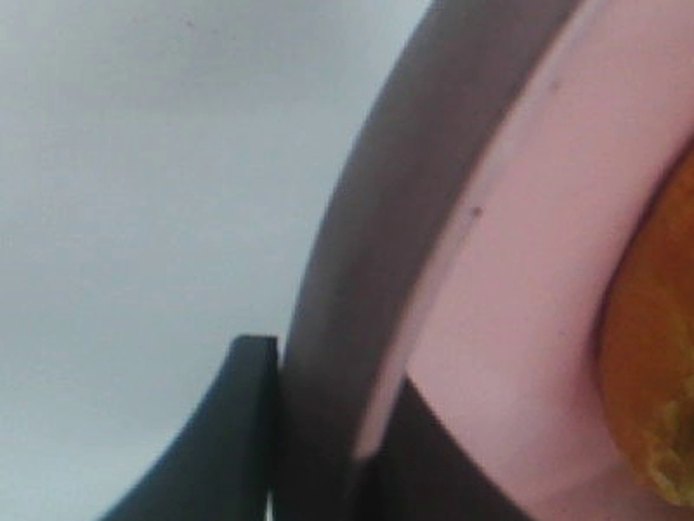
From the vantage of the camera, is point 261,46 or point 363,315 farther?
point 261,46

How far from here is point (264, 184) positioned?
34.1 centimetres

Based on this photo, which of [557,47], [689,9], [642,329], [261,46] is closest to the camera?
[557,47]

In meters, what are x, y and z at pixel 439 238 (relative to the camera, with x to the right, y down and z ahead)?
(0.008, -0.002, 0.077)

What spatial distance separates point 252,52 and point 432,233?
0.249 m

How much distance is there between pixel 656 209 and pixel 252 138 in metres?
0.198

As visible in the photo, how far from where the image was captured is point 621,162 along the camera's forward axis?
0.146m

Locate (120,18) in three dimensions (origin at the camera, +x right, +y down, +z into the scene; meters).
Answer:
(-0.073, -0.078, 0.271)

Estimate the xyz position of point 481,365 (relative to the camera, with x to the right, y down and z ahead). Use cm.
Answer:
(2.2, 1.7, 14.5)

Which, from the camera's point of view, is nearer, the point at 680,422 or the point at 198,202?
the point at 680,422

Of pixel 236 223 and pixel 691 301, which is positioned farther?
pixel 236 223

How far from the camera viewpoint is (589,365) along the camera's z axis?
0.554 feet

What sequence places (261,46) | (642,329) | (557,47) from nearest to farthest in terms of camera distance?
(557,47), (642,329), (261,46)

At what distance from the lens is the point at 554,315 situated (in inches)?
6.09

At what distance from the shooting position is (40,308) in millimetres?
294

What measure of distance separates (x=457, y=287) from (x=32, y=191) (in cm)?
18.7

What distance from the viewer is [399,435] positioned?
3.67 inches

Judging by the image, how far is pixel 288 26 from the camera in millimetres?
320

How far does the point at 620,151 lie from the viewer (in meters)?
0.144

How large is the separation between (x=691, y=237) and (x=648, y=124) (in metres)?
0.021

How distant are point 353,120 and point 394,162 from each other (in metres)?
0.284

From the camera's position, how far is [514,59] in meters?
0.076

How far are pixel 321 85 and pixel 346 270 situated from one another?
0.266 meters
